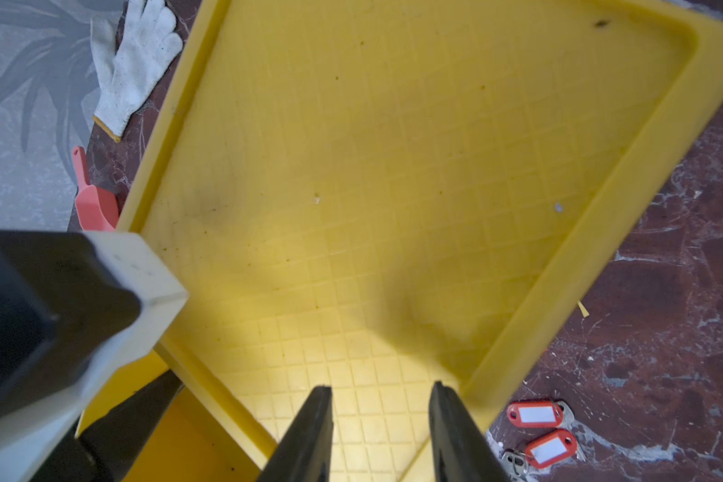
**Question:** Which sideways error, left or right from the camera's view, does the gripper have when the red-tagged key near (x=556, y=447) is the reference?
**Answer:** left

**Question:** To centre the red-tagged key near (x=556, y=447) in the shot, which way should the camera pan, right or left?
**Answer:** right

